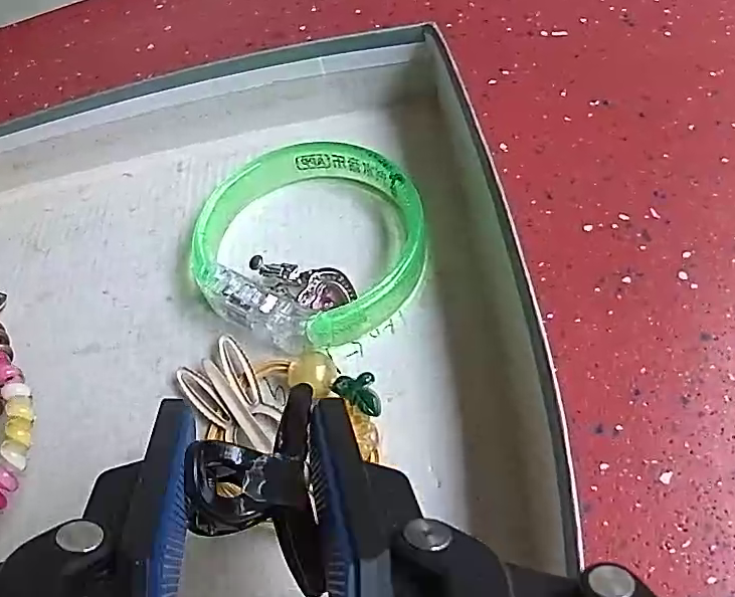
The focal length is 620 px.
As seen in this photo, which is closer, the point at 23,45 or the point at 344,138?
the point at 344,138

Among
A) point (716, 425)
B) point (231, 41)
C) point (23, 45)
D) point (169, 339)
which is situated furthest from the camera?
point (23, 45)

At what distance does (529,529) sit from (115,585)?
11.0 centimetres

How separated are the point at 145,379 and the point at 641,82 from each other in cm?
22.2

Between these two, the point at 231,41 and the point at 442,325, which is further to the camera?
the point at 231,41

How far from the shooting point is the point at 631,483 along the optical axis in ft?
0.51

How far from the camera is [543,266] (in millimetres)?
193

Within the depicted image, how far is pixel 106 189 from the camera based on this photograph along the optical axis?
0.768 feet

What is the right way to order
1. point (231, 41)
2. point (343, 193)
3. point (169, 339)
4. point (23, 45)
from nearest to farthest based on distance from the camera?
point (169, 339) < point (343, 193) < point (231, 41) < point (23, 45)

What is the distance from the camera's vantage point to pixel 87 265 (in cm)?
21.3

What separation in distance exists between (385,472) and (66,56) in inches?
12.46

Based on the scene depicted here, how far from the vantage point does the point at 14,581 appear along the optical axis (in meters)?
0.06

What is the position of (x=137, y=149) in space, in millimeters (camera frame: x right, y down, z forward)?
(-94, -62, 237)

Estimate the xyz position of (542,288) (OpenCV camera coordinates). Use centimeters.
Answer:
(5.5, -0.2, 18.9)

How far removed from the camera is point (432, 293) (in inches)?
7.39

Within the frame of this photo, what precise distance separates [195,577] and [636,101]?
0.23 metres

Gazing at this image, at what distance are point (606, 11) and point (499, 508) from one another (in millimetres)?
227

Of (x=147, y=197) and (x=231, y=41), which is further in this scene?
(x=231, y=41)

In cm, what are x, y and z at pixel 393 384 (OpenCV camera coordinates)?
(0.8, 2.4, 17.5)

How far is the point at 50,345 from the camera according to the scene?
196mm

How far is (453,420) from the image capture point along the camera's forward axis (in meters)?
0.17

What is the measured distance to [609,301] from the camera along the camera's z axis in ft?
0.60

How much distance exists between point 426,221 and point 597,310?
6.3 centimetres
